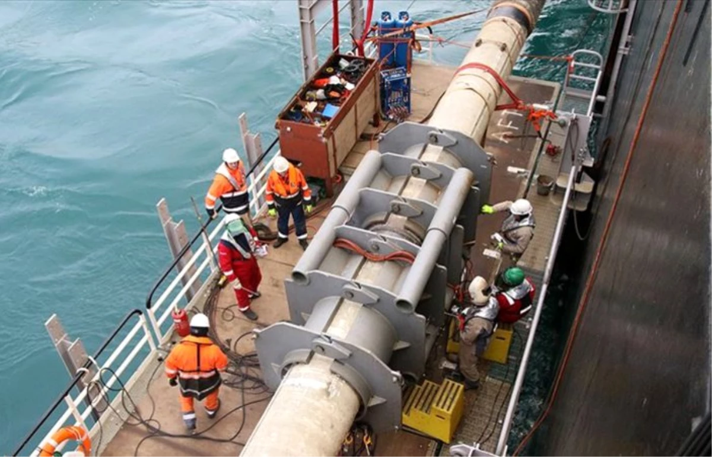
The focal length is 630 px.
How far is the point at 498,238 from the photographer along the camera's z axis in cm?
976

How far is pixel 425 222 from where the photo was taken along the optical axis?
8.09 m

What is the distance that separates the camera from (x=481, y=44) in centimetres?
1158

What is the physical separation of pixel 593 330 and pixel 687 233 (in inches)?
146

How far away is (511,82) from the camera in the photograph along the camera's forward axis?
16625 mm

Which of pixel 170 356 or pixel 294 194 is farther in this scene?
pixel 294 194

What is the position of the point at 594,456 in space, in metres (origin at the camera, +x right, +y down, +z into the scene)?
(2.06, 1.97, 5.42)

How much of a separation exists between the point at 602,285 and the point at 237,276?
5425mm

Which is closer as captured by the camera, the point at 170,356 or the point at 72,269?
the point at 170,356

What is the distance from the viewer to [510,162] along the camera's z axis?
539 inches

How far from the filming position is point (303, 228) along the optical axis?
37.9ft

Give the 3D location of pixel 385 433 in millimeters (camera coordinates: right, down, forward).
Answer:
(418, 2863, 8766)

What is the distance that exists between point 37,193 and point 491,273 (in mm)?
17122

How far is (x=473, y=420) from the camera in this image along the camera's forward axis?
883cm

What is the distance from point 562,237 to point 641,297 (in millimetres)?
9327

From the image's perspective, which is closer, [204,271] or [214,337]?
[214,337]

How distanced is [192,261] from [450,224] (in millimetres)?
4986

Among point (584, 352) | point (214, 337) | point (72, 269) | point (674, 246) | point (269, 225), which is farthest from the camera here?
point (72, 269)

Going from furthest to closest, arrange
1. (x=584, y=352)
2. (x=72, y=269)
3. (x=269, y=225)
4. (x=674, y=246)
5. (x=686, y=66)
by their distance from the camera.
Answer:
(x=72, y=269) → (x=269, y=225) → (x=584, y=352) → (x=686, y=66) → (x=674, y=246)

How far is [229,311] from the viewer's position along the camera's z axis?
1073 cm

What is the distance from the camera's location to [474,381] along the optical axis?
9.12 m

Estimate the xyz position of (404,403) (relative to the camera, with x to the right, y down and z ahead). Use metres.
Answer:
(0.65, 2.33, 8.37)

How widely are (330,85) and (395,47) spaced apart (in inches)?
130
